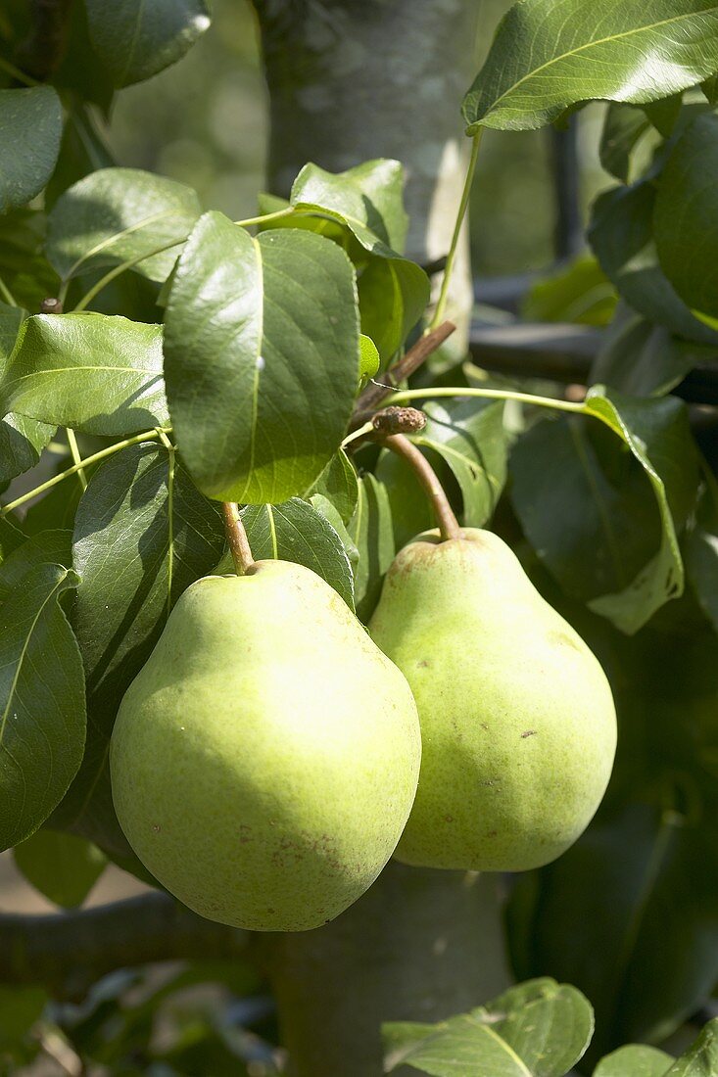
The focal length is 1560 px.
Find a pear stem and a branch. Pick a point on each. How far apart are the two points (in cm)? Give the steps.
Pear stem: pixel (426, 483), depth ≈ 43.5 cm
Branch: pixel (399, 373), depth ≈ 46.0 cm
Difference across the image ≈ 3.4 cm
Depth difference = 46.0 − 43.5 = 2.5 cm
Straight-line distance = √(difference across the image² + depth difference²) = √(3.4² + 2.5²) = 4.2 cm
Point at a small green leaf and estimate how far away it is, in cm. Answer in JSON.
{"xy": [260, 358], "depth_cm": 35.2}
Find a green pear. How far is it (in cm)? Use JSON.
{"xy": [265, 752], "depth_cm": 34.4}
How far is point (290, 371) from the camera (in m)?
0.353
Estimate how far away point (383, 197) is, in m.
0.469
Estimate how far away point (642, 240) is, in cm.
55.0
